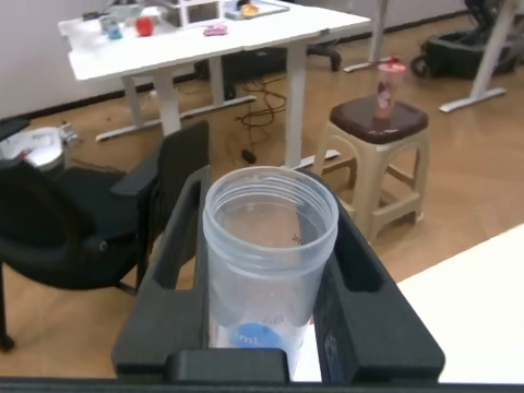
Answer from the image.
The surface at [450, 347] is 0 millimetres above the table.
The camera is 353 millimetres above the table.
